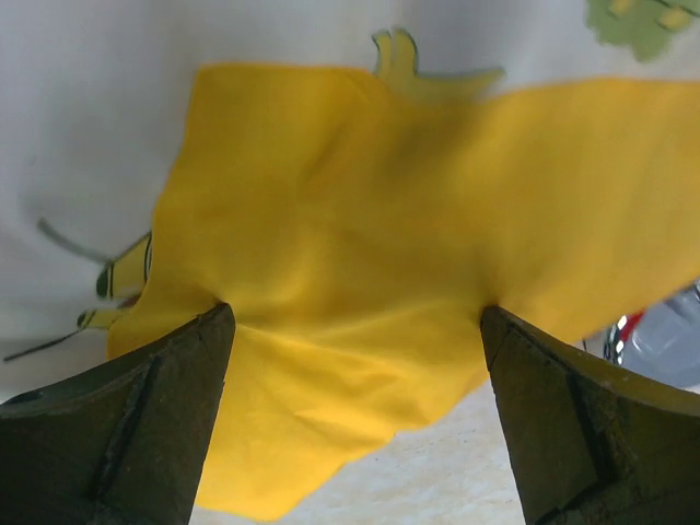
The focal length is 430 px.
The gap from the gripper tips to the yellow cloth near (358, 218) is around 38 mm.
